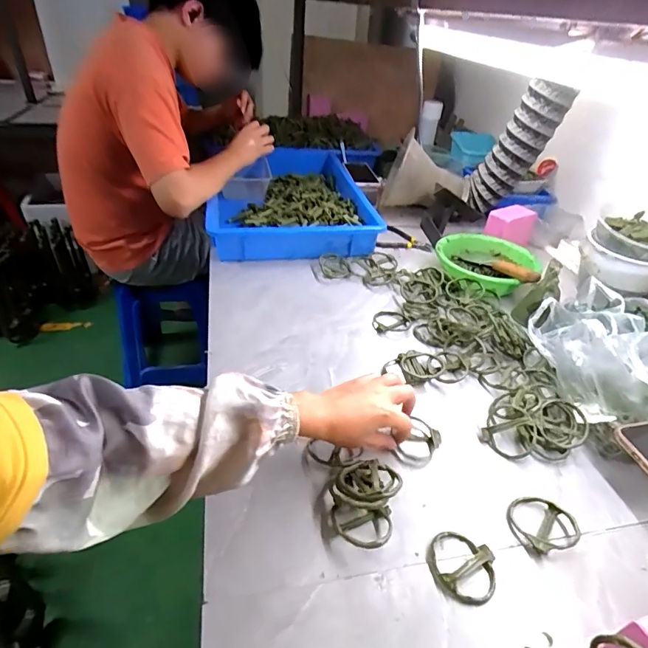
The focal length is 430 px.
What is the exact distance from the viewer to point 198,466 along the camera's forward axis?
0.39 metres

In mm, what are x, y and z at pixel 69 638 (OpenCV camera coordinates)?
(-571, 704, 961)

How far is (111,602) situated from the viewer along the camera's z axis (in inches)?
40.45

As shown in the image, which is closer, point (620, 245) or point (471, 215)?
point (620, 245)

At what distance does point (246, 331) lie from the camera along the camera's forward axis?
0.72m

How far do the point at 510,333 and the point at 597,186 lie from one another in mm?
623

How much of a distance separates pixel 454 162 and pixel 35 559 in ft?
5.43

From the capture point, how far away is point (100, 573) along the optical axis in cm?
106.7

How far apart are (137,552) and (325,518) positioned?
88.9 cm

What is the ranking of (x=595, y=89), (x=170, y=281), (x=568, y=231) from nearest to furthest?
(x=595, y=89) < (x=568, y=231) < (x=170, y=281)

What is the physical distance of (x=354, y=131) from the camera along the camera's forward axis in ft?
4.72

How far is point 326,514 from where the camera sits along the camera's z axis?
18.48 inches

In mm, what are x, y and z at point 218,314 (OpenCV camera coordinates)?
(-187, -16, 763)

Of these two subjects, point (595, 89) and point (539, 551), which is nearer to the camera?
point (539, 551)

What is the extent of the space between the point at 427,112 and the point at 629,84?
62.1 cm

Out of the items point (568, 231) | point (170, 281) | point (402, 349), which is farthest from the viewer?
point (170, 281)

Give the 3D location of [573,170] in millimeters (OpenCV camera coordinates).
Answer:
(637, -391, 1097)

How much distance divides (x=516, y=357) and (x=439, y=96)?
4.165 feet

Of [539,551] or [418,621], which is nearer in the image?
[418,621]

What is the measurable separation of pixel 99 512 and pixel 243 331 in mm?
399

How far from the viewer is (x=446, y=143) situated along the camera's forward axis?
5.556 feet

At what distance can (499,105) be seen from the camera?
1.38 metres

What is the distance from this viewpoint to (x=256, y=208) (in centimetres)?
106.7
